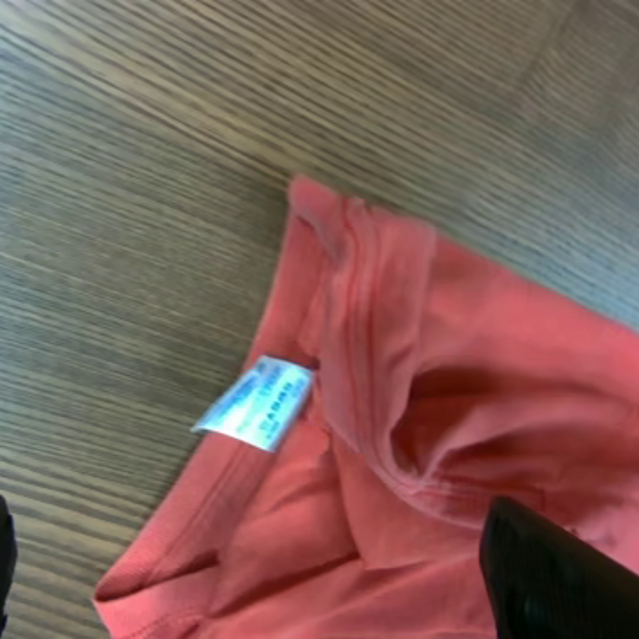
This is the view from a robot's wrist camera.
Is the gripper currently to the right of the red cloth seen at (494, 393), so that it must move left?
Options: No | Yes
Answer: No
Estimate how much forward motion is left before the fingertips come level with the red cloth seen at (494, 393).
Options: 0.210 m | 0.104 m
Answer: 0.104 m
